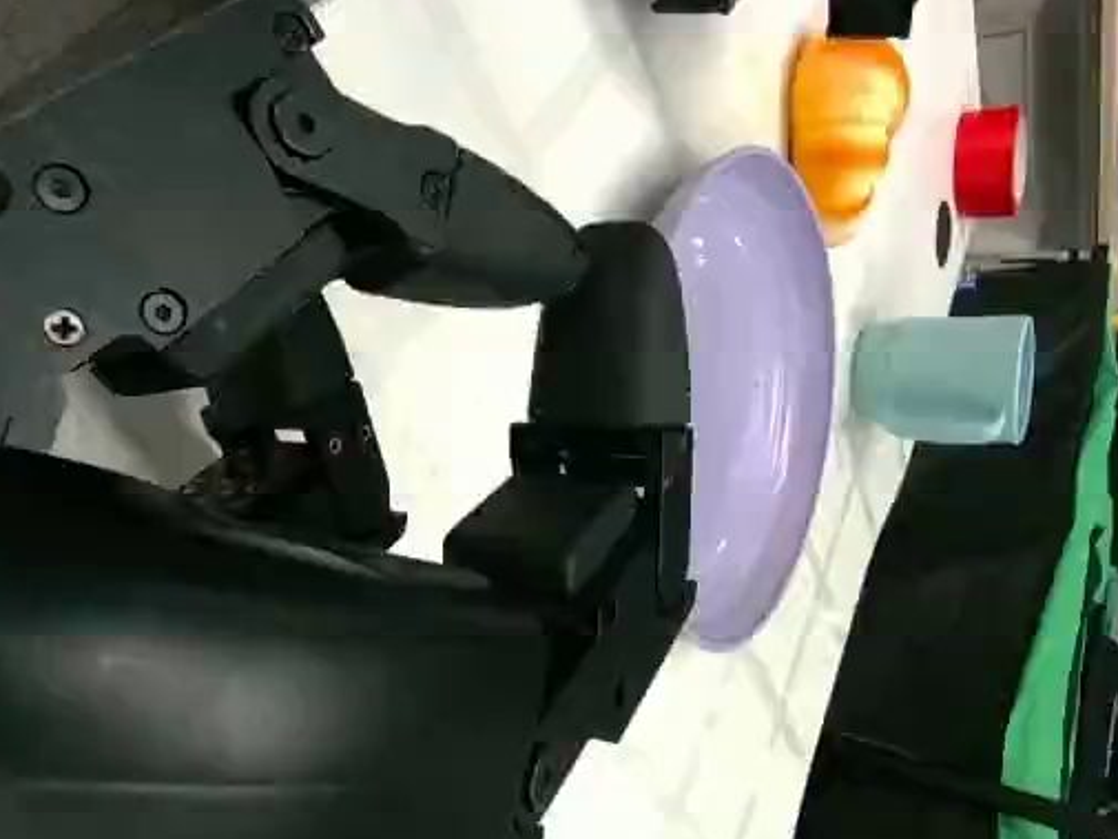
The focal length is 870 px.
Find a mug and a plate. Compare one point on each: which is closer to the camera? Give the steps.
Mug: pixel (944, 381), depth ≈ 50.8 cm
Plate: pixel (758, 401), depth ≈ 40.0 cm
Depths: 40.0 < 50.8
Closer to the camera: plate
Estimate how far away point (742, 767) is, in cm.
45.3
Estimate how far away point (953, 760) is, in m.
0.82
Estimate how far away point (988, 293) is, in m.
1.09
